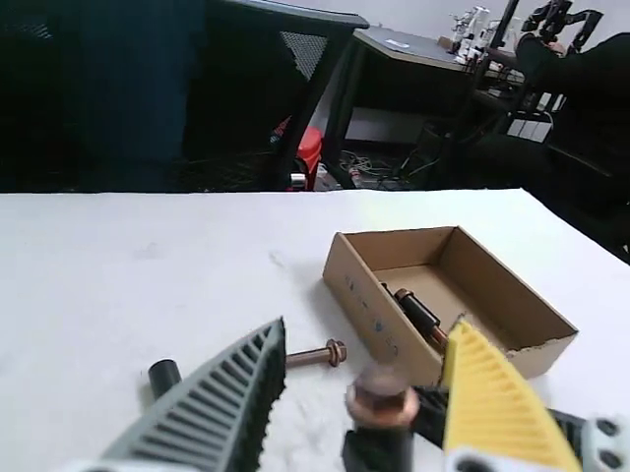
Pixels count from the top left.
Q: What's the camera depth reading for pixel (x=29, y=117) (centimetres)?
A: 49.5
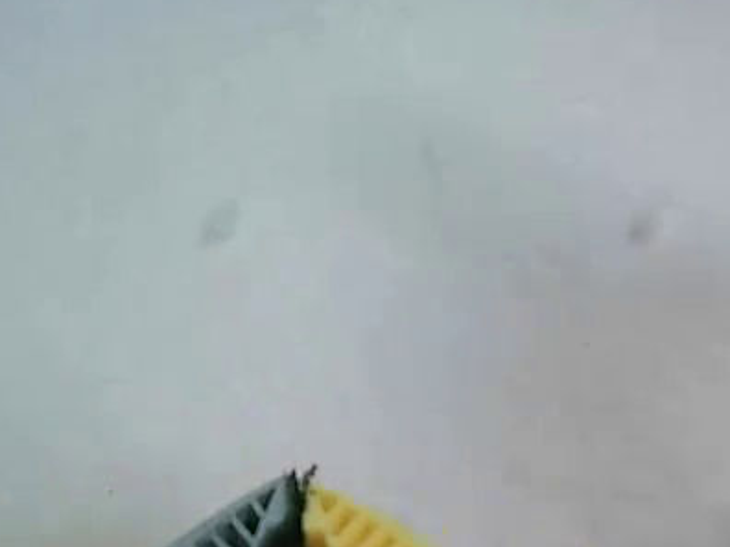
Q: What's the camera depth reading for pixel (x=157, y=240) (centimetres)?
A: 29.8
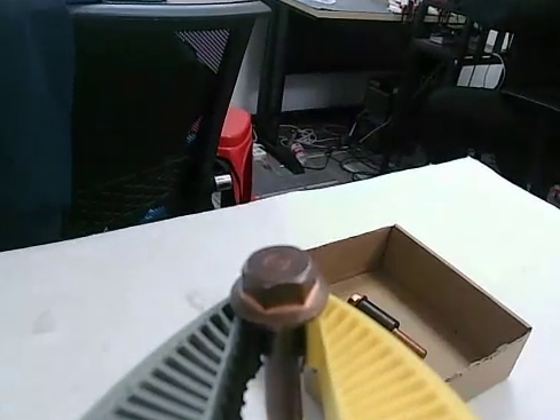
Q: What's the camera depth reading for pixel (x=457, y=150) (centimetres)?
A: 171.0
